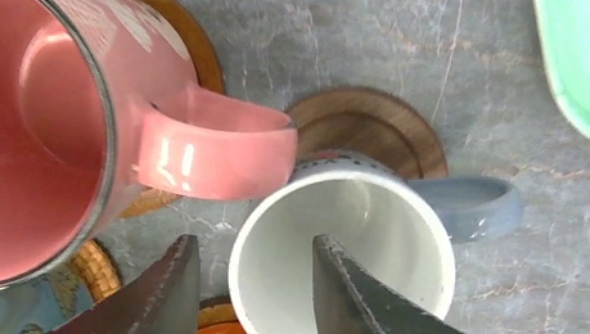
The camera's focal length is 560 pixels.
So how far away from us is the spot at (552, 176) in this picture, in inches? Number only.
10
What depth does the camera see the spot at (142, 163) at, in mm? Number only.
136
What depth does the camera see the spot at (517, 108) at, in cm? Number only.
25
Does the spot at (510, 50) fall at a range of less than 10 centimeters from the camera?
No.
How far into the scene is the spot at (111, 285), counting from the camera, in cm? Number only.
27
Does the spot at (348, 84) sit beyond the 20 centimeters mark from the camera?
Yes.
